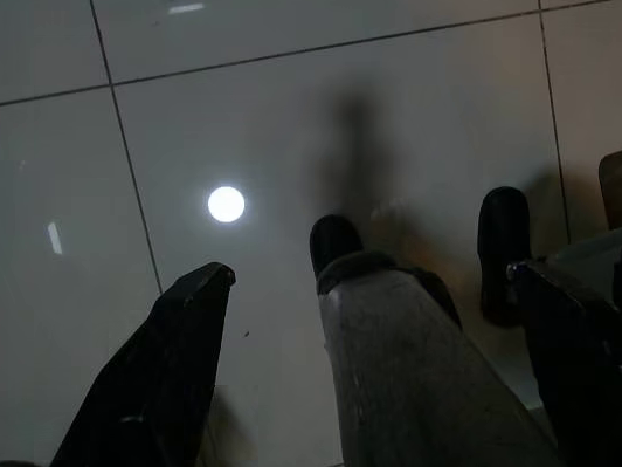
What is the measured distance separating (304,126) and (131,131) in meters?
0.239

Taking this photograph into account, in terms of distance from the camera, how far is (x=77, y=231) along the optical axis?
26.39 inches

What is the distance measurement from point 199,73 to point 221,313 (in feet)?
2.013

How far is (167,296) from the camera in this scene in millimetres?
94

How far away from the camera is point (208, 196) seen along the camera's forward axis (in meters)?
0.673

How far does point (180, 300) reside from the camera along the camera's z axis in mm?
89

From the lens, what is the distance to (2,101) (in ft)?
2.110

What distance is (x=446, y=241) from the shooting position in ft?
2.252

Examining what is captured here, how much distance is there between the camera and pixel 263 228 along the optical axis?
67.8cm

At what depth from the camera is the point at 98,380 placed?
77 millimetres

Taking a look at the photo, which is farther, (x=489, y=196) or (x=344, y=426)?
(x=489, y=196)

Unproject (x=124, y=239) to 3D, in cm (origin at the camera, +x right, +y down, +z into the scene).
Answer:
(-26.1, 0.7, 67.6)

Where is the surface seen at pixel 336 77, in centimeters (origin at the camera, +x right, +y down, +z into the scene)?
(3.5, -22.1, 65.7)

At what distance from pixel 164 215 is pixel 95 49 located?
242 mm

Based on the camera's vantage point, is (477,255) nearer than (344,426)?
No

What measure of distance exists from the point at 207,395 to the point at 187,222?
1.970ft

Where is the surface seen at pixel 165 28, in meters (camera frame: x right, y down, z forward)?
(-0.200, -0.282, 0.646)

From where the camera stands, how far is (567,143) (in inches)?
26.73

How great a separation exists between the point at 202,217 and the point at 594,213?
587mm

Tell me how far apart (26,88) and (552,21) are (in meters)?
0.743
